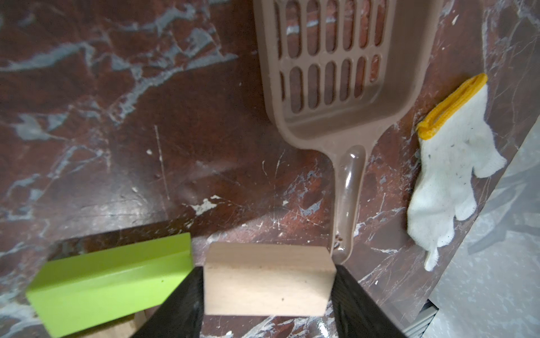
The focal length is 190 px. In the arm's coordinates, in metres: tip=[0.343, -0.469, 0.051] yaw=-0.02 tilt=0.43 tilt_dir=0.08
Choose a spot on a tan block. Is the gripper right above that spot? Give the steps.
Tan block: at (263, 264)
Going straight down, the gripper lands at: (268, 275)
Gap right in the image ≈ -0.004 m
Gap up in the image ≈ 0.015 m
Image right, in the arm's axes = (cos(yaw), sin(yaw)) = (cos(-0.02), sin(-0.02)) = (1.000, -0.020)
Image up, in the arm's axes = (-sin(yaw), cos(yaw)) = (0.020, 1.000)
Move = gap right × image right + gap up × image up = -0.004 × (1.000, -0.020) + 0.015 × (0.020, 1.000) = (-0.004, 0.015) m
Target = tip + move = (0.343, -0.469) + (-0.004, 0.015) = (0.339, -0.454) m
Distance to move = √((-0.004)² + 0.015²) = 0.016 m
Lined up (within 0.02 m)? 0.016 < 0.02, so yes
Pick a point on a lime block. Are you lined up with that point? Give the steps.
Lime block: at (111, 280)
Going straight down, the gripper lands at: (268, 275)
Gap right in the image ≈ -0.067 m
Gap up in the image ≈ 0.009 m (as if seen from straight overhead; perspective puts the point's pixel below the landing spot)
Image right, in the arm's axes = (cos(yaw), sin(yaw)) = (cos(-0.02), sin(-0.02)) = (1.000, -0.020)
Image up, in the arm's axes = (-sin(yaw), cos(yaw)) = (0.020, 1.000)
Move = gap right × image right + gap up × image up = -0.067 × (1.000, -0.020) + 0.009 × (0.020, 1.000) = (-0.067, 0.010) m
Target = tip + move = (0.343, -0.469) + (-0.067, 0.010) = (0.276, -0.459) m
Distance to move = √((-0.067)² + 0.010²) = 0.068 m
Lined up (within 0.02 m)? 0.068 ≥ 0.02, so no
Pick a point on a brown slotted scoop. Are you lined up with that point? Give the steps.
Brown slotted scoop: at (336, 88)
Going straight down, the gripper lands at: (268, 275)
Gap right in the image ≈ 0.056 m
Gap up in the image ≈ 0.080 m
Image right, in the arm's axes = (cos(yaw), sin(yaw)) = (cos(-0.02), sin(-0.02)) = (1.000, -0.020)
Image up, in the arm's axes = (-sin(yaw), cos(yaw)) = (0.020, 1.000)
Move = gap right × image right + gap up × image up = 0.056 × (1.000, -0.020) + 0.080 × (0.020, 1.000) = (0.058, 0.079) m
Target = tip + move = (0.343, -0.469) + (0.058, 0.079) = (0.401, -0.390) m
Distance to move = √(0.058² + 0.079²) = 0.098 m
Lined up (within 0.02 m)? 0.098 ≥ 0.02, so no
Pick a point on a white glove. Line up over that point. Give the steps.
White glove: at (456, 164)
Going straight down, the gripper lands at: (268, 275)
Gap right in the image ≈ 0.201 m
Gap up in the image ≈ 0.015 m
Image right, in the arm's axes = (cos(yaw), sin(yaw)) = (cos(-0.02), sin(-0.02)) = (1.000, -0.020)
Image up, in the arm's axes = (-sin(yaw), cos(yaw)) = (0.020, 1.000)
Move = gap right × image right + gap up × image up = 0.201 × (1.000, -0.020) + 0.015 × (0.020, 1.000) = (0.201, 0.011) m
Target = tip + move = (0.343, -0.469) + (0.201, 0.011) = (0.544, -0.458) m
Distance to move = √(0.201² + 0.011²) = 0.201 m
Lined up before moving (within 0.02 m)? 0.201 ≥ 0.02, so no
